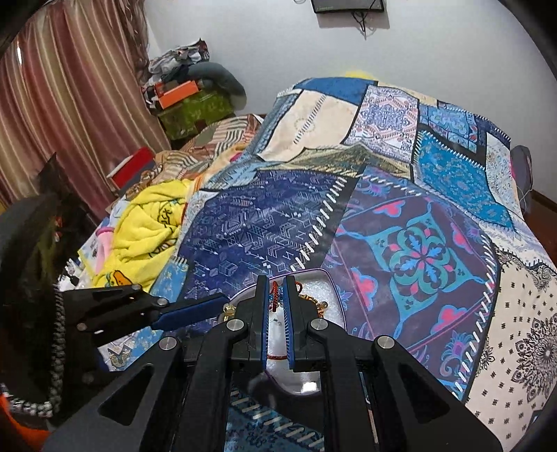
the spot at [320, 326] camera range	7.8cm.
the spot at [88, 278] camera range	55.5cm.
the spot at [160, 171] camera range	84.2cm.
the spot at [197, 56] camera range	112.2cm.
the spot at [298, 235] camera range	22.6cm.
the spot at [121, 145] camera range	132.8cm.
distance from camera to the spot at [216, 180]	38.9cm.
